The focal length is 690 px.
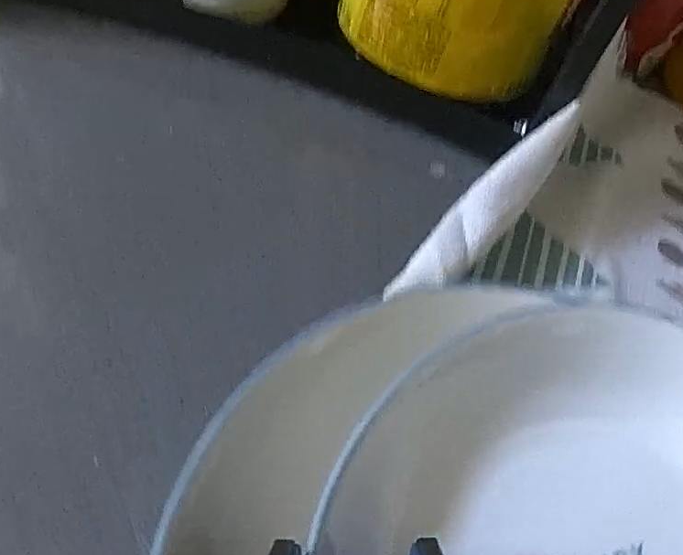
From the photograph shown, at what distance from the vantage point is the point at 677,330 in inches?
7.35

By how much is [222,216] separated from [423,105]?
101mm

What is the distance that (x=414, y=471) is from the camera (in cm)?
16.8

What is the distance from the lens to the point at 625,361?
18.8cm

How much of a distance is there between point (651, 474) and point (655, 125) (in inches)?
9.25

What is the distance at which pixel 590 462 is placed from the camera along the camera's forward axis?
0.597 feet

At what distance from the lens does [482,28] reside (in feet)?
0.835

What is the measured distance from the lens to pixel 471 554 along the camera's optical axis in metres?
0.165

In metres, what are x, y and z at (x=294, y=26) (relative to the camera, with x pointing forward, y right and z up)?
(0.313, -0.023, 0.122)

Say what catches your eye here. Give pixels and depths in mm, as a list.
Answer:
- black rack (276, 30): 288 mm

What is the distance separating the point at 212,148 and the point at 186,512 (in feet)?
0.556

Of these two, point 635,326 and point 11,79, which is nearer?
point 635,326

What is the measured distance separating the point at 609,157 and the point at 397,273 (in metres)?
0.143

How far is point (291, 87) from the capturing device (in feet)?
0.998

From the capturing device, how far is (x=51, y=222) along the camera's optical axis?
0.790 ft

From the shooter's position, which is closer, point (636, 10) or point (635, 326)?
point (635, 326)

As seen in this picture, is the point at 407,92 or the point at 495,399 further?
the point at 407,92

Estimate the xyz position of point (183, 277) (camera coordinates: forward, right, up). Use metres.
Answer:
(0.240, -0.056, 0.001)
